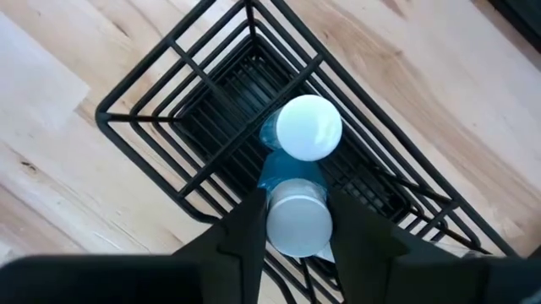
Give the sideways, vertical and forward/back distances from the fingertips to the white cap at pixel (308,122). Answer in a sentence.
You'd move 0.2 cm to the right, 3.3 cm up and 0.6 cm back.
